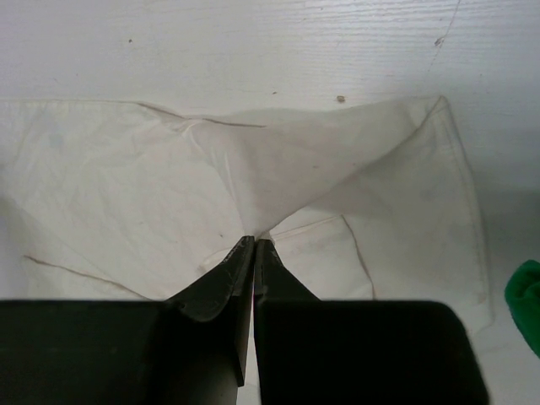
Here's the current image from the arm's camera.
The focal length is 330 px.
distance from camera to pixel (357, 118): 25.7 cm
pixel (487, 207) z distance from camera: 24.5 cm
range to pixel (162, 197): 37.4 cm
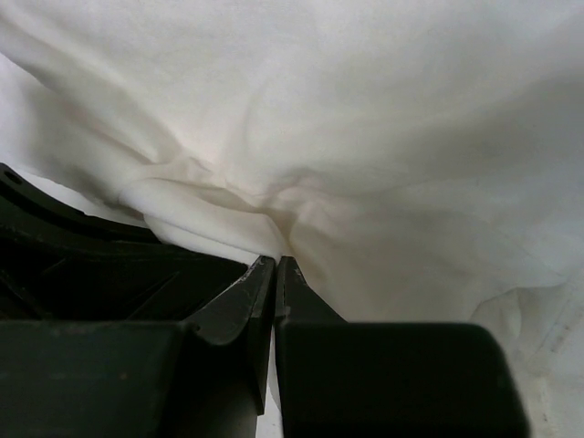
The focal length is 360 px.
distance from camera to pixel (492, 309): 16.2 cm
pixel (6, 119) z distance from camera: 23.4 cm
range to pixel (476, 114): 12.7 cm
